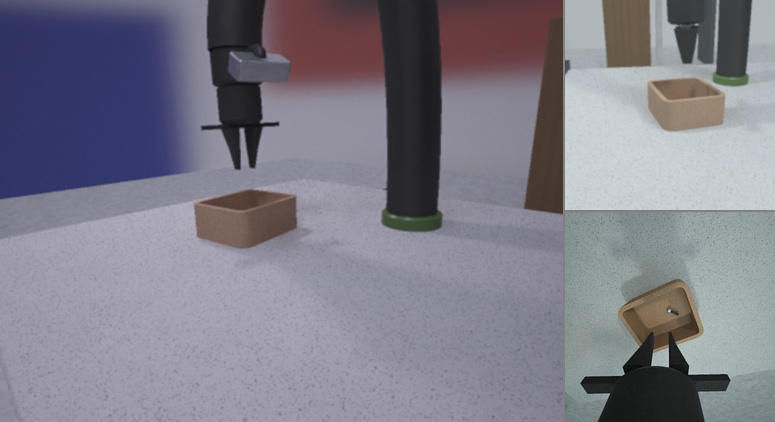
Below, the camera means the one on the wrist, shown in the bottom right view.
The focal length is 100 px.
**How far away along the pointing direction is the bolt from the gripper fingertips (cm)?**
8.6 cm

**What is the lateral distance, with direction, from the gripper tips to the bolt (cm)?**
1.8 cm right

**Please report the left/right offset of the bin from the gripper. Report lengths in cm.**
1.1 cm left

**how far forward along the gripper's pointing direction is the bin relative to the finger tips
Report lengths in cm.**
9.3 cm

